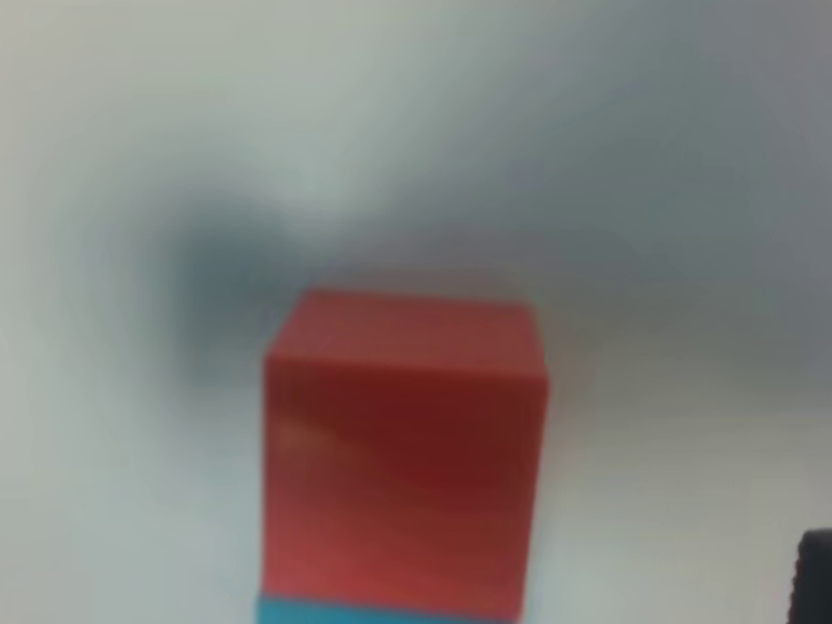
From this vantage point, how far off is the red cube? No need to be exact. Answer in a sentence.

The image puts the red cube at a depth of 15 cm.

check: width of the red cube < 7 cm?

yes

